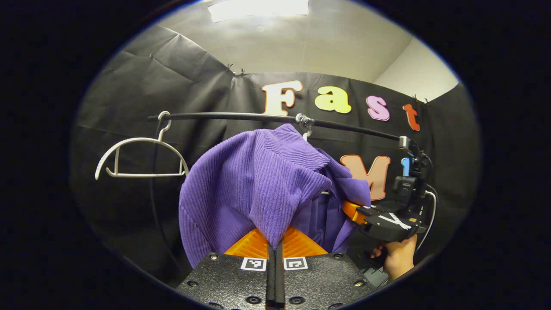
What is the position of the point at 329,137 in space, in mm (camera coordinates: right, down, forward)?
(275, -120, 656)

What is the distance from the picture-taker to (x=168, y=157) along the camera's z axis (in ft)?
1.447

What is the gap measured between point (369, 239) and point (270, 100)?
114.8 centimetres

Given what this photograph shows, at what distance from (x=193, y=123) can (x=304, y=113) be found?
23.19 inches

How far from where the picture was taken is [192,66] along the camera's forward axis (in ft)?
1.514

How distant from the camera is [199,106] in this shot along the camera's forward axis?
0.599 meters

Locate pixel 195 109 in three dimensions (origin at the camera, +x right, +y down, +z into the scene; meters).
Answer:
(-0.404, -0.281, 0.575)

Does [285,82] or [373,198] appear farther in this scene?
[285,82]

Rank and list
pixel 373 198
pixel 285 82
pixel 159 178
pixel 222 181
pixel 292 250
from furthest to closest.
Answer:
1. pixel 285 82
2. pixel 373 198
3. pixel 159 178
4. pixel 222 181
5. pixel 292 250

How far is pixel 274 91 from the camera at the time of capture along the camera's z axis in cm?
78.4

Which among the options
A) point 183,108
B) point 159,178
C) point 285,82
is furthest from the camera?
point 285,82

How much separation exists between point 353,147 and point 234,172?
26.70 inches

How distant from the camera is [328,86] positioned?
0.746 m

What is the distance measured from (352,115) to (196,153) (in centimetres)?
88.9

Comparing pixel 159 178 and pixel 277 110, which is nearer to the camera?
pixel 159 178

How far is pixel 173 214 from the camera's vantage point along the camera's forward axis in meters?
0.449

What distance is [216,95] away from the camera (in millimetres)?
711

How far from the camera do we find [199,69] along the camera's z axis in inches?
20.36

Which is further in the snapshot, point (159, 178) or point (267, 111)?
point (267, 111)

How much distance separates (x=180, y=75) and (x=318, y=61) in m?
2.061

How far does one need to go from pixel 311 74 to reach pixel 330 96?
0.939 feet

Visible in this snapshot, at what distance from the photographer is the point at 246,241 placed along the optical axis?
0.091 meters

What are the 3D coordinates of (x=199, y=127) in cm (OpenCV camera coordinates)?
(-38.6, -18.0, 61.1)
